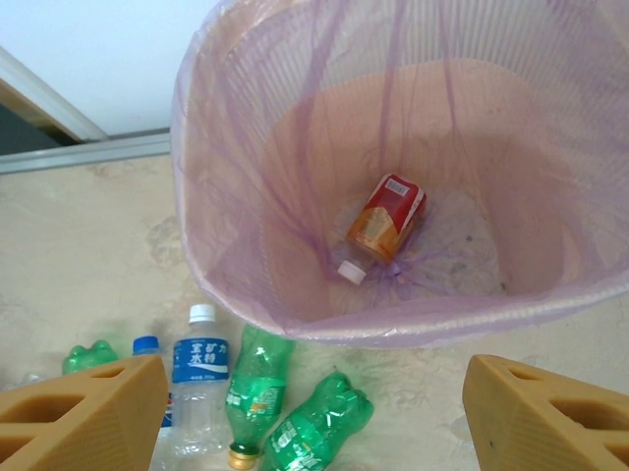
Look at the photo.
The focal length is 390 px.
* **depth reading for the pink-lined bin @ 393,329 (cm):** 15.6
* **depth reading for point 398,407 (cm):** 41.5
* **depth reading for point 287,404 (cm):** 44.1
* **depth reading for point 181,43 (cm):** 55.8
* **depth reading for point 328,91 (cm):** 34.8
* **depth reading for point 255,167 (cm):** 31.0
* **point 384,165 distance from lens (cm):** 45.5
